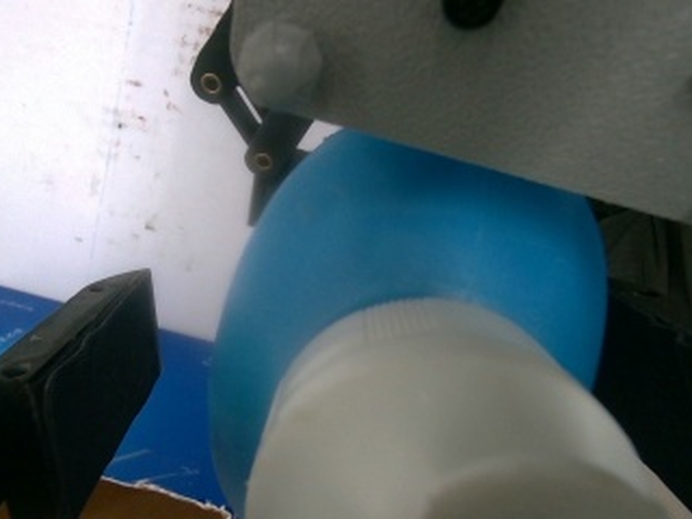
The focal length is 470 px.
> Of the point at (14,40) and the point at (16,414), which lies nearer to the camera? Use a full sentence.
Looking at the point at (14,40) and the point at (16,414), the camera sits closer to the point at (16,414).
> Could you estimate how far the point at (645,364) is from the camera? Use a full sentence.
The z-distance from the camera to the point at (645,364) is 82 millimetres.
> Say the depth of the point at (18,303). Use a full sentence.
The depth of the point at (18,303) is 338 millimetres.
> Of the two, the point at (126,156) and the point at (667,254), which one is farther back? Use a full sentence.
Given the point at (126,156) and the point at (667,254), the farther one from the lens is the point at (667,254).
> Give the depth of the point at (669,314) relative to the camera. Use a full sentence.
The camera sees the point at (669,314) at a depth of 81 millimetres.
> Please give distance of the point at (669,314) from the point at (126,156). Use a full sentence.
The point at (669,314) and the point at (126,156) are 345 millimetres apart.
